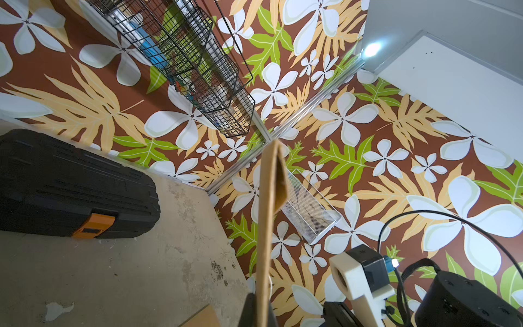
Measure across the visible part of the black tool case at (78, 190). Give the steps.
Physical size ≈ 13.5 cm
Edges: (74, 232), (82, 149)
Size in the image = √((82 - 74)² + (232 - 149)²) = 83 px
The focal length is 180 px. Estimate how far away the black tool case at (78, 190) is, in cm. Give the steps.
Distance = focal length × physical size / size in the image = 180 × 13.5 / 83 = 29.3 cm
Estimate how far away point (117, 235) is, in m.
0.343
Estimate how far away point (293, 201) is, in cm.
75.8
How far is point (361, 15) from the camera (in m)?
0.670
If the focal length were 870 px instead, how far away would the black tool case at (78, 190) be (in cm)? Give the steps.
Distance = focal length × physical size / size in the image = 870 × 13.5 / 83 = 141.5 cm
